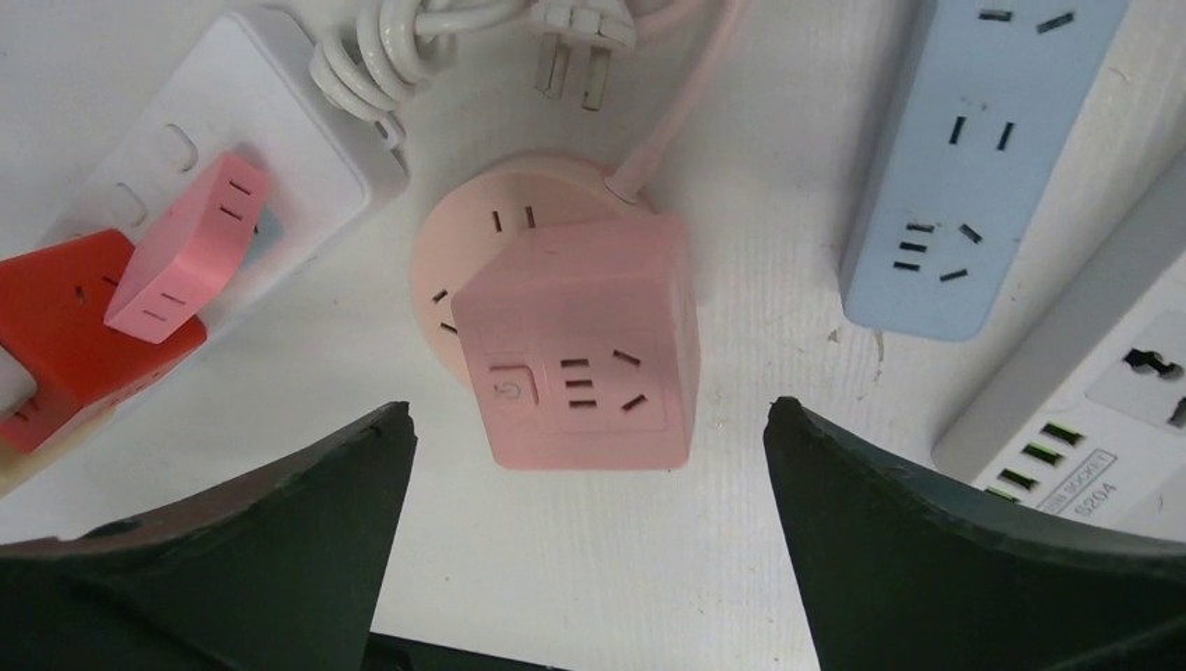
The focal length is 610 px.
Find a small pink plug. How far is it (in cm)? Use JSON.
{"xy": [182, 252], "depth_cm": 18.3}
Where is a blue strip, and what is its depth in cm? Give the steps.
Pixel: (967, 155)
Edge pixels: (887, 116), (1047, 185)
Apparent size = √((1047 - 887)² + (185 - 116)²) = 174 px
Physical size ≈ 4.8 cm
Distance = focal length · physical size / apparent size = 610 · 4.8 / 174 = 16.8 cm
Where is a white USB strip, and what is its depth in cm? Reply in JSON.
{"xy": [1092, 406], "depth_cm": 19.0}
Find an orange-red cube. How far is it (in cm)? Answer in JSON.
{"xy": [72, 337], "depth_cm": 21.9}
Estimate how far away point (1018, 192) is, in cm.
17.1
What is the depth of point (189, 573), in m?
0.065
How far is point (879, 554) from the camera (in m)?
0.091
